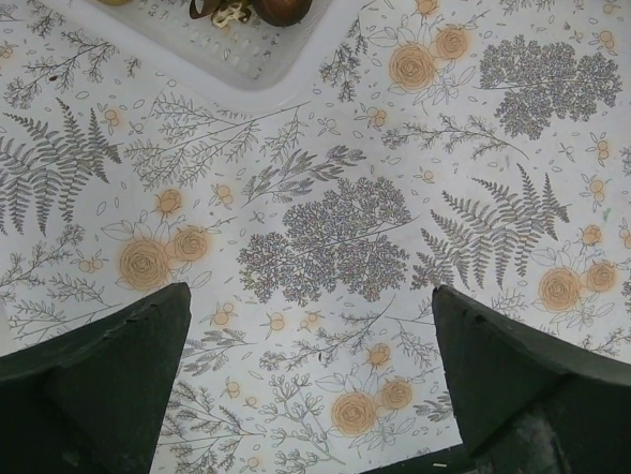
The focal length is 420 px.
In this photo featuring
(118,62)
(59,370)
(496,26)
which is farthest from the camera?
(496,26)

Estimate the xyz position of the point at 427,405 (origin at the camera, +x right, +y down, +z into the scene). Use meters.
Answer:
(0.100, 0.150, 0.371)

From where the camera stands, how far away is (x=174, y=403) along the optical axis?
13.90 inches

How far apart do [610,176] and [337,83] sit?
0.852 feet

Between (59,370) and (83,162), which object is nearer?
(59,370)

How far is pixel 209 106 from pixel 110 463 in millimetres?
301

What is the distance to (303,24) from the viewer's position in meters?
0.344

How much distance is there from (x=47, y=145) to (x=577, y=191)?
0.456m

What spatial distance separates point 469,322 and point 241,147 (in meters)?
0.275

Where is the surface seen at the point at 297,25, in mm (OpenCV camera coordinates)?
(-15, -175, 343)

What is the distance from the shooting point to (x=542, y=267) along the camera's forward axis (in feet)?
1.225

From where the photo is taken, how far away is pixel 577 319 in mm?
378

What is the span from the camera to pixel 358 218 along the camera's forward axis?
0.358m

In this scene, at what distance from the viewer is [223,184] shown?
13.70 inches

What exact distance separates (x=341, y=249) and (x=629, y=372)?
0.943 feet

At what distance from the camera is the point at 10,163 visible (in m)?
0.334

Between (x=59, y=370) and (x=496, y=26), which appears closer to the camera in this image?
(x=59, y=370)

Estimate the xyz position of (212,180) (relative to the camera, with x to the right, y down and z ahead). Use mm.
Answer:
(-86, -47, 347)

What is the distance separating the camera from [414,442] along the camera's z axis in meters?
0.371

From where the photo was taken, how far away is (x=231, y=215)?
35.0 centimetres

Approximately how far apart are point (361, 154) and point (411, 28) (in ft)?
0.382

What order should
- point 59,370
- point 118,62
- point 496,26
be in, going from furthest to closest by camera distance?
point 496,26
point 118,62
point 59,370

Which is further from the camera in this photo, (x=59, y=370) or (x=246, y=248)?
(x=246, y=248)
